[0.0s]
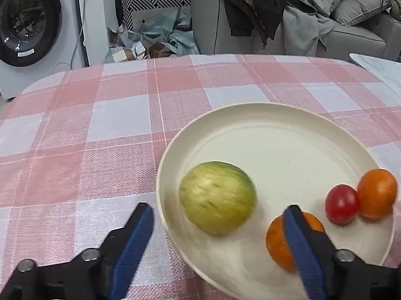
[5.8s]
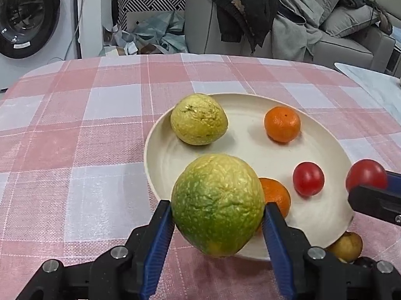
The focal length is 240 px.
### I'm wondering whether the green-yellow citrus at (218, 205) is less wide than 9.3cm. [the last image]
Yes.

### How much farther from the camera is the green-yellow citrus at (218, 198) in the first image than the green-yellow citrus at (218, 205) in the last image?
4.2cm.

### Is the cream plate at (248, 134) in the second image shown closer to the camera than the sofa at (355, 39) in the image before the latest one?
Yes.

